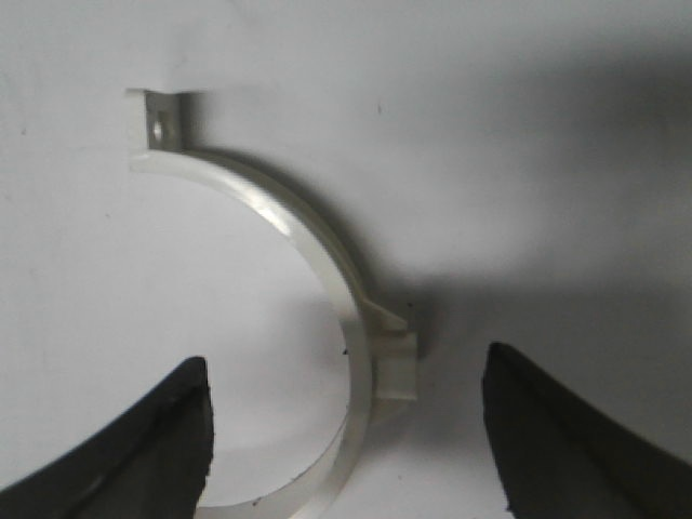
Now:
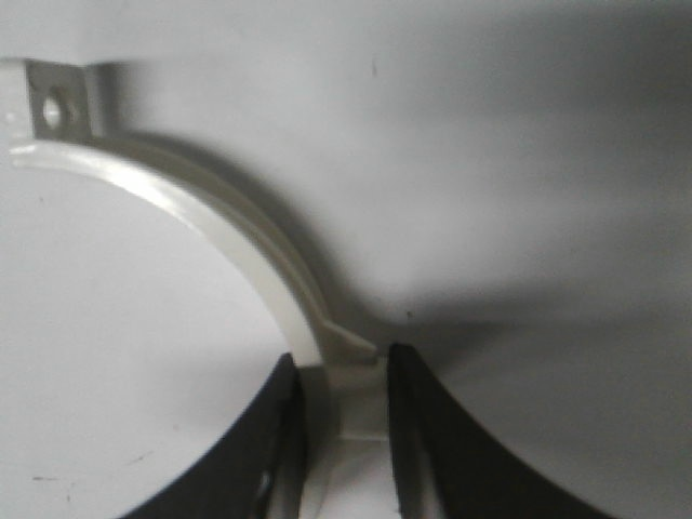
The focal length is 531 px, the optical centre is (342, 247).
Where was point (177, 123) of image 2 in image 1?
[239, 140]
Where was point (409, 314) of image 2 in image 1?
[422, 293]
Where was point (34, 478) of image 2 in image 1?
hidden
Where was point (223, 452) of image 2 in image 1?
on the gripper
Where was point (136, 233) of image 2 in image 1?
[201, 228]
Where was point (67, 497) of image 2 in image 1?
hidden
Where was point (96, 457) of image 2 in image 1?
hidden
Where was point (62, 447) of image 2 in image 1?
hidden
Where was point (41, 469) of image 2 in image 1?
hidden
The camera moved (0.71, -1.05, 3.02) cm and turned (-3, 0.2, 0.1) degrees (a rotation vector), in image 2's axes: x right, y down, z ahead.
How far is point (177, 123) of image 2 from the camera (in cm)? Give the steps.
Same point in image 1: (239, 140)
Lens distortion: small
Without the rotation = (239, 140) rotated by (3, -0.2, -0.1) degrees = (236, 111)
Shift in x = 236 - 177 = 59 px
Pixels from centre = 236 - 342 = -106 px
Depth = (focal length * move right - pixels from centre * move ahead) / shift = (531 * 0.71 - (-106) * 3.02) / 59 = (377.01 - (-320.12)) / 59 = 697.13 / 59 = 11.8 cm
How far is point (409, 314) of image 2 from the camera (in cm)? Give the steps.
Same point in image 1: (422, 293)
Lens distortion: small
Without the rotation = (422, 293) rotated by (3, -0.2, -0.1) degrees = (420, 265)
Shift in y = 265 - 314 = -49 px
Pixels from centre = 265 - 247 = 18 px
Depth = (focal length * move down - pixels from centre * move ahead) / shift = (531 * (-1.05) - 18 * 3.02) / (-49) = (-557.55 - 54.36) / (-49) = -611.91 / (-49) = 12.5 cm
